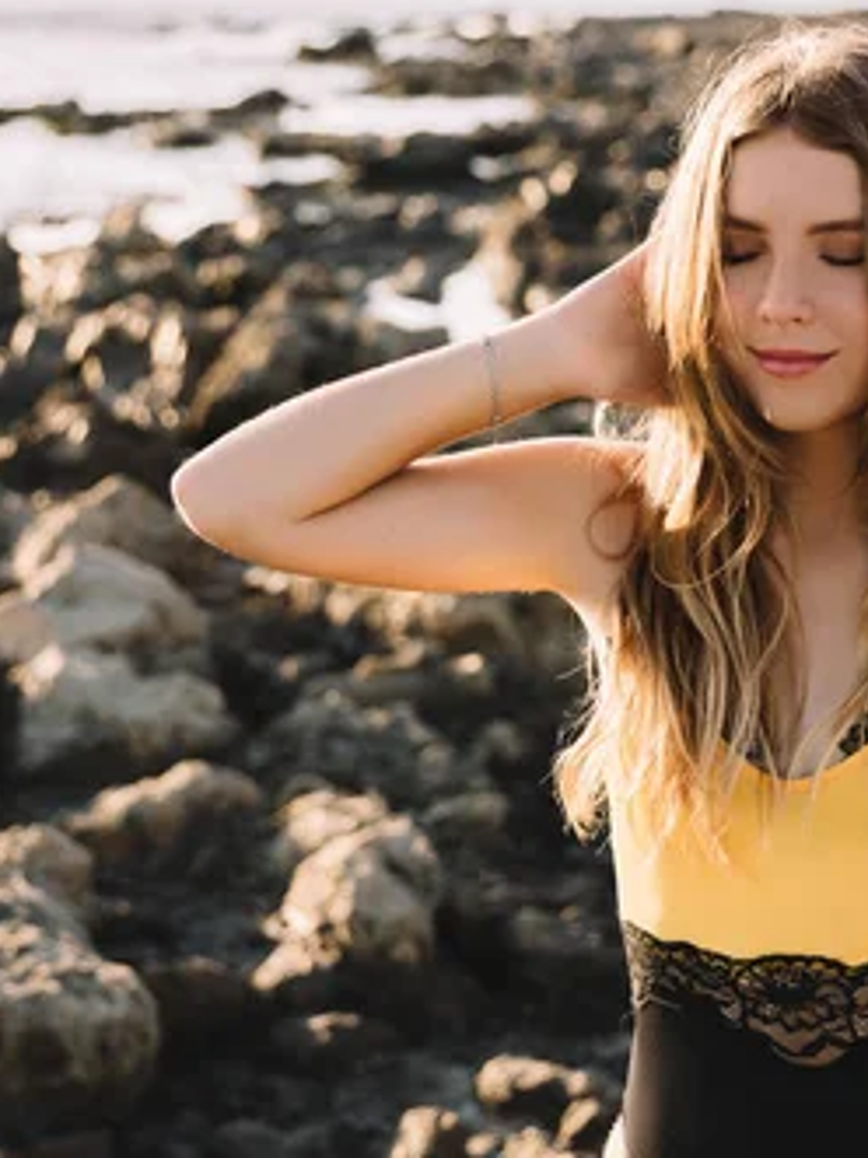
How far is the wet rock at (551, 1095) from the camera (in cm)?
476.6
